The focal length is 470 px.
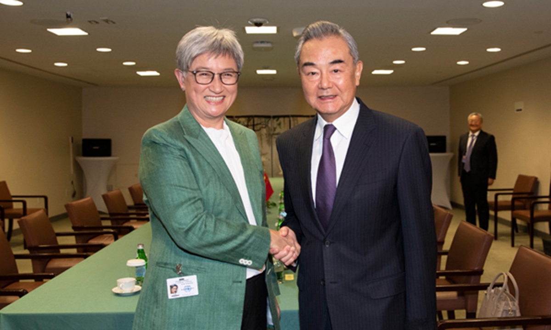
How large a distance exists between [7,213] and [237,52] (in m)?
7.09

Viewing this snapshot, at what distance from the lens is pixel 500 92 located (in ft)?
30.9

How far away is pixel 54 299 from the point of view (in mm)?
2201

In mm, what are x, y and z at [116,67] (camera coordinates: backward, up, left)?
(-8719, 1798, 2931)

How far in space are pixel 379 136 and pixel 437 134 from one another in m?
11.4

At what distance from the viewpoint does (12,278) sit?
325cm

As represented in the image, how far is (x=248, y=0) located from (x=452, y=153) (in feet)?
27.5

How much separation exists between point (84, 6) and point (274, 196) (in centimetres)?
333

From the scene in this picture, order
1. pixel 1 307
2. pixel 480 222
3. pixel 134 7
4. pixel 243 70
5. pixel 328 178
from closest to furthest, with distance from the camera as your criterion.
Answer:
pixel 328 178 → pixel 1 307 → pixel 134 7 → pixel 480 222 → pixel 243 70

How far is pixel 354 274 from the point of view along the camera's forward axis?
1.61m

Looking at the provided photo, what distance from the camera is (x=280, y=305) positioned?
2.10 meters

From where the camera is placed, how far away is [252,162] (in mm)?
1864

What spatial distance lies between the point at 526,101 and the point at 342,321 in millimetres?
8204

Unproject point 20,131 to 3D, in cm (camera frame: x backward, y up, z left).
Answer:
(-911, 65, 491)

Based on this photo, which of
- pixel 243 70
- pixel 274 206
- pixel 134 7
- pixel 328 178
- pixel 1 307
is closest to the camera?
pixel 328 178

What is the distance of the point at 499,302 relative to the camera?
2324 mm

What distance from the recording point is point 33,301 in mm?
2174

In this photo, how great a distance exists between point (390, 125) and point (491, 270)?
4914 mm

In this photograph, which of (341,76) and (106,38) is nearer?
(341,76)

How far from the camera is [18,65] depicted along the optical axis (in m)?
8.27

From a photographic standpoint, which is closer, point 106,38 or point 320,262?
point 320,262

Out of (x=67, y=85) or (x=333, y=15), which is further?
(x=67, y=85)

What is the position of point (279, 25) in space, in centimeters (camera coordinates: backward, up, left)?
(-541, 159, -4)
